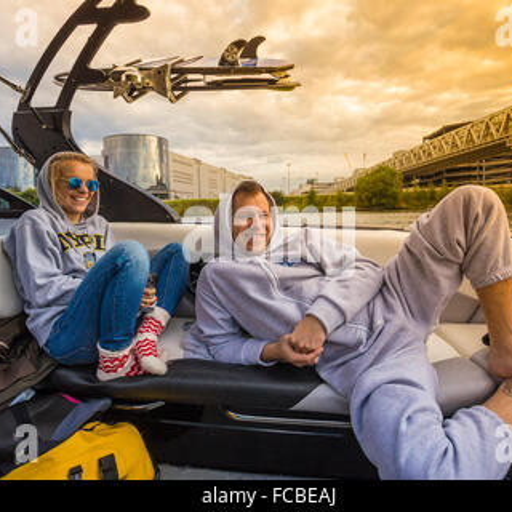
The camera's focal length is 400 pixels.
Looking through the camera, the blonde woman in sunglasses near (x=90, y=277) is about 128.7 cm away.
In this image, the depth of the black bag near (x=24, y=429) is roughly 113.2 cm.
